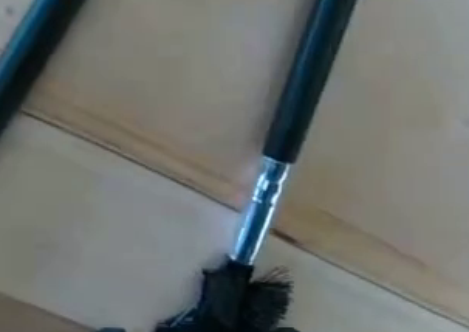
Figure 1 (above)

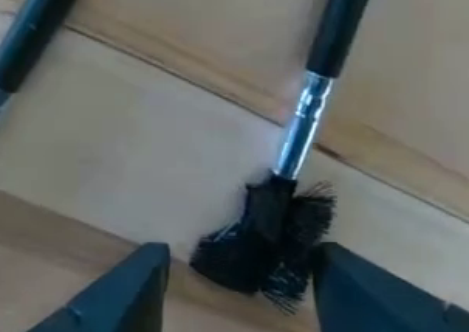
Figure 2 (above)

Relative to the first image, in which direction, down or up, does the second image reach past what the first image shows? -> down
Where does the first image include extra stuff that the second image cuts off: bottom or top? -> top
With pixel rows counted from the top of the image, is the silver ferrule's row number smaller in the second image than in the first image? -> yes
